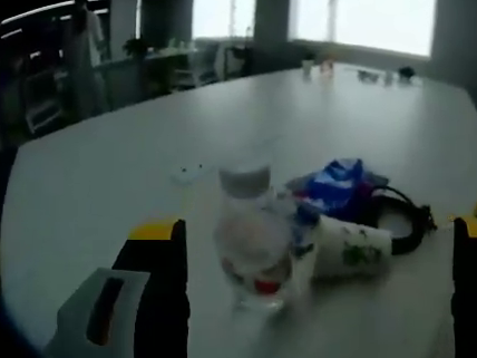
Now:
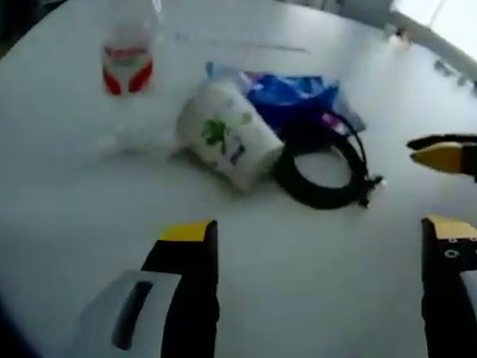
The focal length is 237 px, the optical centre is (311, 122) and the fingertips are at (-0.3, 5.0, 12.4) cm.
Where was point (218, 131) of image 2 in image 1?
[356, 253]
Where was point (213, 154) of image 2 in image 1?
[357, 268]
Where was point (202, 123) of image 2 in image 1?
[339, 256]
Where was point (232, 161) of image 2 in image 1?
[375, 263]
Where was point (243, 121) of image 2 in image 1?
[364, 235]
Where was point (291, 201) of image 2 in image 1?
[398, 258]
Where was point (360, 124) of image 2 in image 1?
[384, 179]
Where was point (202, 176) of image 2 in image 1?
[345, 285]
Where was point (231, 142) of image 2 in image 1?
[369, 253]
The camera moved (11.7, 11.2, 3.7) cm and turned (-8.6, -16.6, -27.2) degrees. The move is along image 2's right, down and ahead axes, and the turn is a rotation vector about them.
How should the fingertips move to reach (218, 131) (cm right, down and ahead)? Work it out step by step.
Match in image 1: (356, 253)
Lens distortion: significant, but it mostly cancels in the depth
Corrected for the turn = (356, 253) rotated by (8.6, 16.6, 27.2) degrees = (365, 238)
Disparity in x = 365 - 218 = 147 px
Pixels from centre = 365 - 311 = 54 px
Depth = (focal length * move right - pixels from centre * move ahead) / disparity = (237 * 11.7 - 54 * 3.7) / 147 = (2772.9 - 199.8) / 147 = 2573.1 / 147 = 17.5 cm
Right of the camera: about -7.2 cm
Down from the camera: about 0.7 cm
Offset = (right, down, depth) - fingertips = (-7.2, 0.7, 17.5) - (-0.3, 5.0, 12.4) = (-6.9, -4.3, 5.1) cm
Between the fingers? no
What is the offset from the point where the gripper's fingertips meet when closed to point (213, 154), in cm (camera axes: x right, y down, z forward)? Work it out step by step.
Match in image 1: (357, 268)
Lens distortion: significant, but it mostly cancels in the depth
Corrected for the turn = (357, 268) rotated by (8.6, 16.6, 27.2) degrees = (359, 250)
Disparity in x = 359 - 213 = 146 px
Pixels from centre = 359 - 311 = 48 px
Depth = (focal length * move right - pixels from centre * move ahead) / disparity = (237 * 11.7 - 48 * 3.7) / 146 = (2772.9 - 177.6) / 146 = 2595.3 / 146 = 17.8 cm
Right of the camera: about -7.9 cm
Down from the camera: about 2.6 cm
Offset = (right, down, depth) - fingertips = (-7.9, 2.6, 17.8) - (-0.3, 5.0, 12.4) = (-7.6, -2.4, 5.4) cm
Between the fingers? no
